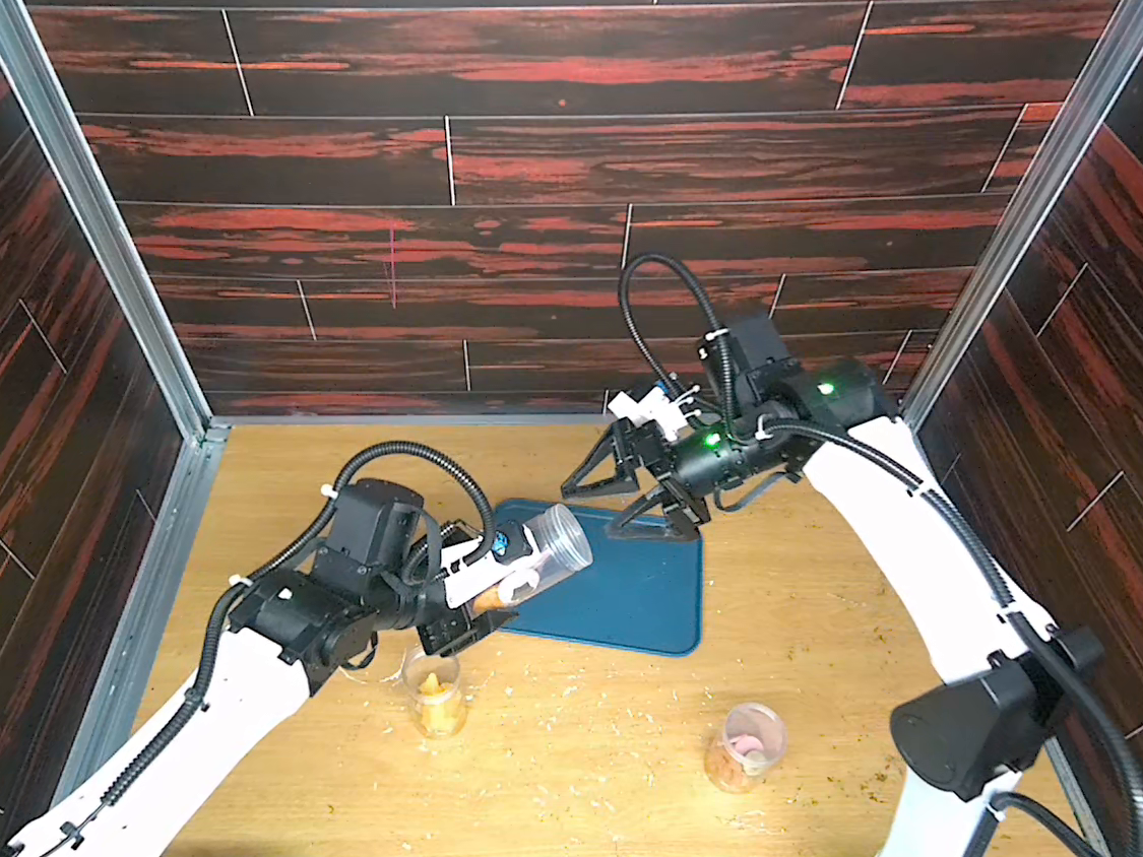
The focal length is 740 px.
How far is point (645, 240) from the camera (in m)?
0.992
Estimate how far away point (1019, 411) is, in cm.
98.6
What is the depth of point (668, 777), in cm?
86.3
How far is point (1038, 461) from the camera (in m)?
0.953
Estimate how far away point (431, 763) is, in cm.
87.8
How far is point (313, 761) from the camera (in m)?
0.881
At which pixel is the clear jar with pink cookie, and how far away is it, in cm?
(751, 747), 83.7 cm
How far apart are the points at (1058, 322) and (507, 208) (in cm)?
69.7
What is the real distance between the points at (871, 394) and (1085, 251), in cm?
56.7
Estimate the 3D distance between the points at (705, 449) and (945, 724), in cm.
26.9
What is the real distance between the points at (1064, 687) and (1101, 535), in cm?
54.6
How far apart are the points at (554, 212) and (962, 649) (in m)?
0.701
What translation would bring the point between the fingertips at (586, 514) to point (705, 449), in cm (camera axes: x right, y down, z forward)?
9.5, -5.8, -7.4
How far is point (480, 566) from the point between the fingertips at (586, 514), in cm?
13.6
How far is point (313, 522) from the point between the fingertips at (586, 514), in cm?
26.0
